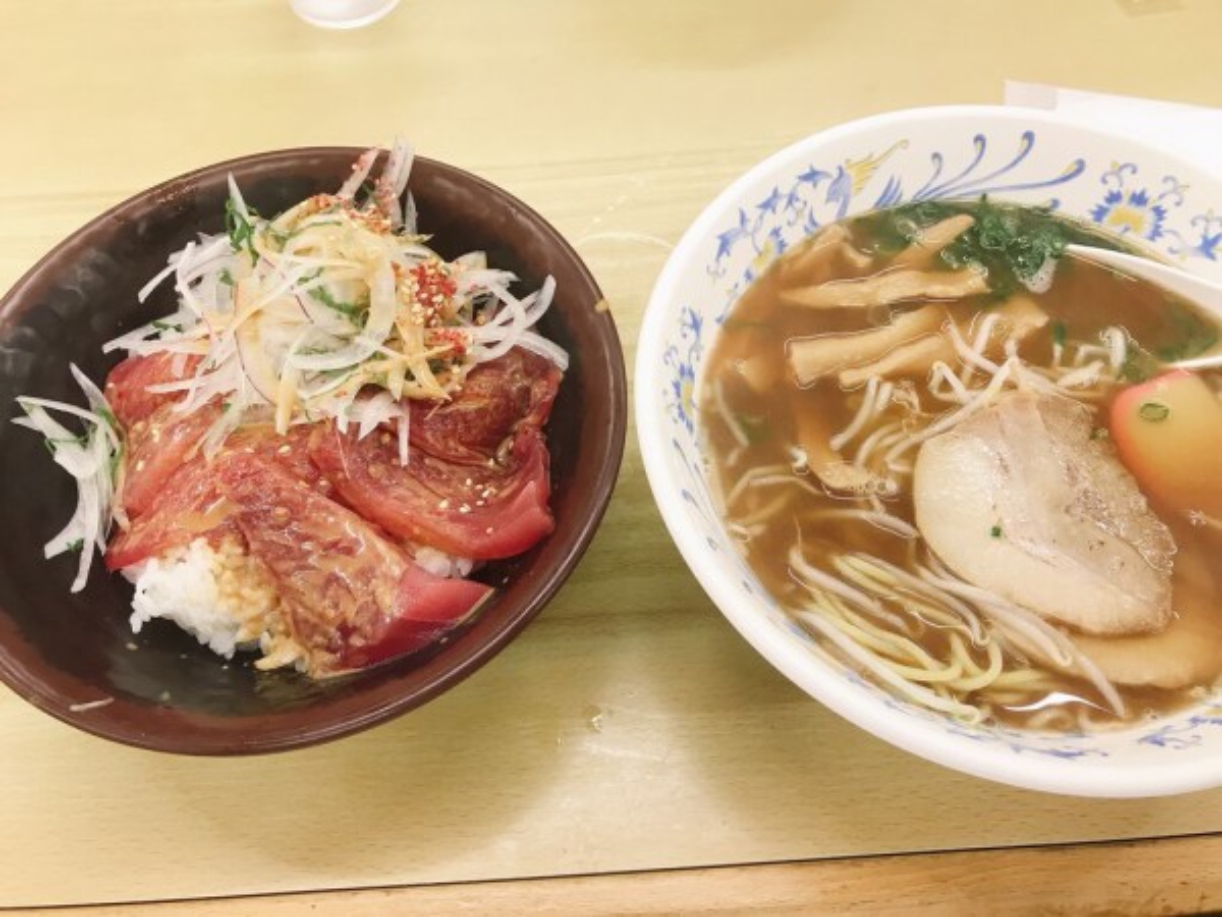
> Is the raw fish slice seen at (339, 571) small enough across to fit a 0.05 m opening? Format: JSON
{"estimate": true}
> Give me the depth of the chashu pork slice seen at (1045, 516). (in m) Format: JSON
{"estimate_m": 0.381}
